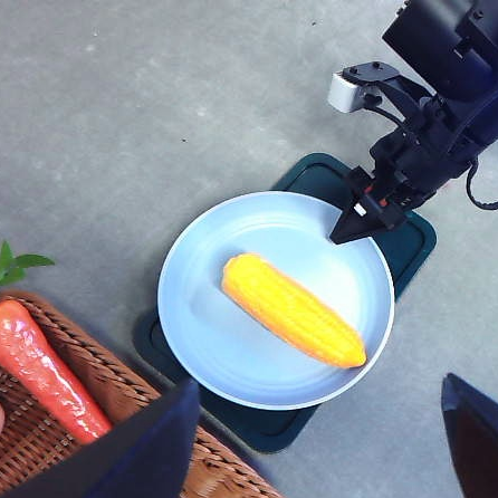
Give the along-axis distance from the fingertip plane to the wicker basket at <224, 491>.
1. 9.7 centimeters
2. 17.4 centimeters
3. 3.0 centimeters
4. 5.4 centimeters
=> 2
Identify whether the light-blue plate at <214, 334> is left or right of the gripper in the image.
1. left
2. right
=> 1
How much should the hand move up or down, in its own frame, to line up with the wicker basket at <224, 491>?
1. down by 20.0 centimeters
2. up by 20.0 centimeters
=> 1
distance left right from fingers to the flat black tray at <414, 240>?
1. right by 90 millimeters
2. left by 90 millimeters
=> 1
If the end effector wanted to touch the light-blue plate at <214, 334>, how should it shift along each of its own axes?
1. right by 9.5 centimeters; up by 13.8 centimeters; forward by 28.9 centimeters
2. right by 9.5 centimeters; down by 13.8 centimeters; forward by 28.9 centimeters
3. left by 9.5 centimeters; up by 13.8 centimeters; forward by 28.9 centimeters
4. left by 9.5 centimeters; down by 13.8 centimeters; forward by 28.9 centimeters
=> 4
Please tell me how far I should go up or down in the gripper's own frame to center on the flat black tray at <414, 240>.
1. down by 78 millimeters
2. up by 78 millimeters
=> 1
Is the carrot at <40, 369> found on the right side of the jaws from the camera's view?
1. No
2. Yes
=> 1
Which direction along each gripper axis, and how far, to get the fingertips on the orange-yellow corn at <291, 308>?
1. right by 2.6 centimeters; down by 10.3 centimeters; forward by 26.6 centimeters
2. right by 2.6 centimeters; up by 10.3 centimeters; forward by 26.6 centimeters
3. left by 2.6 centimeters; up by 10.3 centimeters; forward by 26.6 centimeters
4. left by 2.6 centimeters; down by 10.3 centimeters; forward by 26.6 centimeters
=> 4
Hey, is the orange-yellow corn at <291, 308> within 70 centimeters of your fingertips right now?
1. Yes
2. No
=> 1
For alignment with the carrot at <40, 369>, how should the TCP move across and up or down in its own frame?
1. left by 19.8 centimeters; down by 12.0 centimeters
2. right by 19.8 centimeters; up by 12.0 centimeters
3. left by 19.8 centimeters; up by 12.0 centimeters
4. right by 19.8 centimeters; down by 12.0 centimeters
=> 1
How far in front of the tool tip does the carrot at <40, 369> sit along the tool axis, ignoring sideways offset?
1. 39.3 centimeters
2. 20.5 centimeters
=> 2
